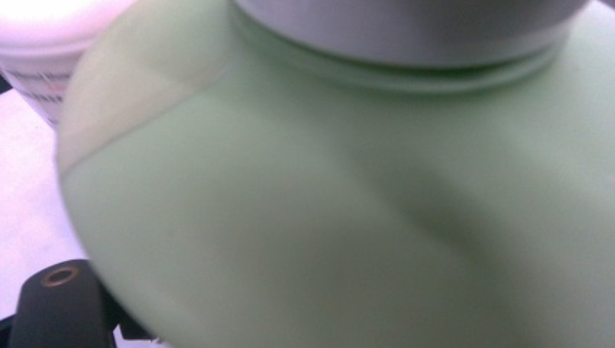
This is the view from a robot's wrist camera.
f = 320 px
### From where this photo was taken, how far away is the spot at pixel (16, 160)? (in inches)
10.5in.

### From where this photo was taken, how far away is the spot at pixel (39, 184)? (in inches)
9.9in.

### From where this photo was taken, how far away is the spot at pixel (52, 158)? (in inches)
10.3in.

